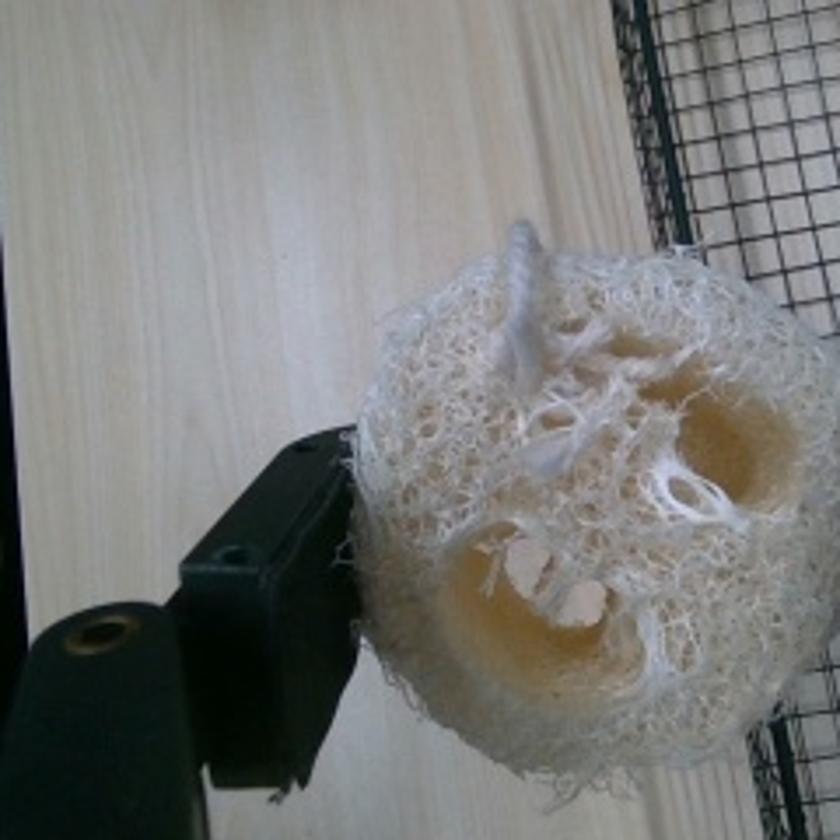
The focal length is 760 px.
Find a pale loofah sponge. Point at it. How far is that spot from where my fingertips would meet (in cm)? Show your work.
Where the fingertips would meet: at (587, 464), depth ~ 11.2 cm
Pale loofah sponge: at (614, 460), depth ~ 7.1 cm
Forward = object depth - fingertip depth = 7.1 - 11.2 = -4.1 cm
Right of the fingertips ~ -0.1 cm
Down from the fingertips ~ -0.3 cm
Total distance = sqrt(forward**2 + right**2 + down**2) = sqrt((-4.1)**2 + (-0.1)**2 + (-0.3)**2) = 4.1 cm
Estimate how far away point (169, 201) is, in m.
0.289
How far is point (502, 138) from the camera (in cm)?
27.9
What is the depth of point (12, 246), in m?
0.292
